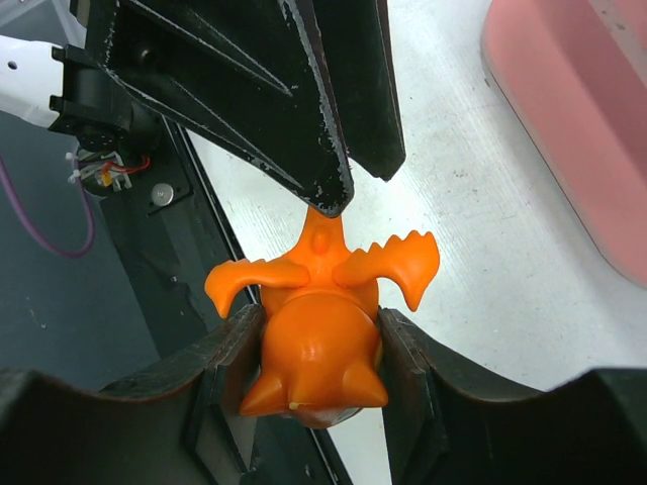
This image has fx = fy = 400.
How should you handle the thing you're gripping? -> Hold it gently but firmly around its body, so the thin parts sticking out at the sides don't get bent.
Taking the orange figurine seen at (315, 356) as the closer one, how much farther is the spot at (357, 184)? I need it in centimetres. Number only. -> 36.2
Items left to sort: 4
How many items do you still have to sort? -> I still have 4 items left to sort.
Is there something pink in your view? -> Yes, there is.
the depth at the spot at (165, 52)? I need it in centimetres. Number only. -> 11.3
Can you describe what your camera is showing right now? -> An orange winged figurine is held between two dark gripper fingers above a pale surface, with a pink object at the upper right and black mechanical parts and some wiring at the top and left.
